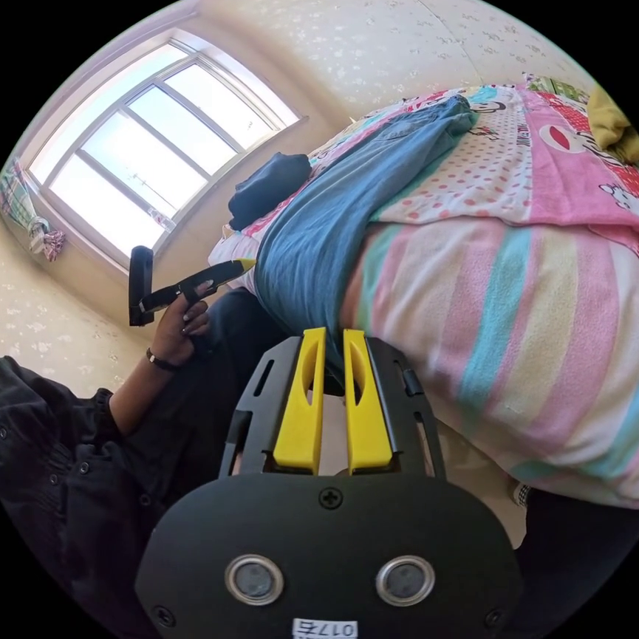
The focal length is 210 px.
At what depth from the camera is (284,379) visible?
0.279 feet

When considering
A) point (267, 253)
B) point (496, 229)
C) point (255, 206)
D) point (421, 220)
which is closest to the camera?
point (496, 229)

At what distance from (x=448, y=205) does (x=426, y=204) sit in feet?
0.074

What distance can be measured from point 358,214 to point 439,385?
16.7 centimetres

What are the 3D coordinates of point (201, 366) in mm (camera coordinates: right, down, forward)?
(-200, 75, 311)

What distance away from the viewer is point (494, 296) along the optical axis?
8.6 cm

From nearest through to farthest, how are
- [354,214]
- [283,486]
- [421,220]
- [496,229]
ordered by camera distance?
[283,486], [496,229], [421,220], [354,214]

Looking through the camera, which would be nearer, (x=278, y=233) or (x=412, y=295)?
(x=412, y=295)

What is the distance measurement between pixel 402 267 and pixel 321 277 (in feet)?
0.270

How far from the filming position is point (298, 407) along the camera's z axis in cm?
7.3

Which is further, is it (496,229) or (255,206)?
(255,206)

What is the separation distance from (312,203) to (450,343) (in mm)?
282

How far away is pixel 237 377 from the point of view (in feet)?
1.053

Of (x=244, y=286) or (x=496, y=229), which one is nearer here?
(x=496, y=229)

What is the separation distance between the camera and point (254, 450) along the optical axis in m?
0.058

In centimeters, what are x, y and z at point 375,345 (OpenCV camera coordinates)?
(2.9, 1.3, 10.3)

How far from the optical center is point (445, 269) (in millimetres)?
114

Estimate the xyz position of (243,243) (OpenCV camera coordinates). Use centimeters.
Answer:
(-20.7, -20.8, 52.6)

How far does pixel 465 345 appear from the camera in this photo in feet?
0.330

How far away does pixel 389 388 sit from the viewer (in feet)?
0.258

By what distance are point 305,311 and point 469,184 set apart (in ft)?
0.719

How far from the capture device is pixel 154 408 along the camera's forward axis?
0.831ft

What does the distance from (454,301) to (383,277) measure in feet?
0.193
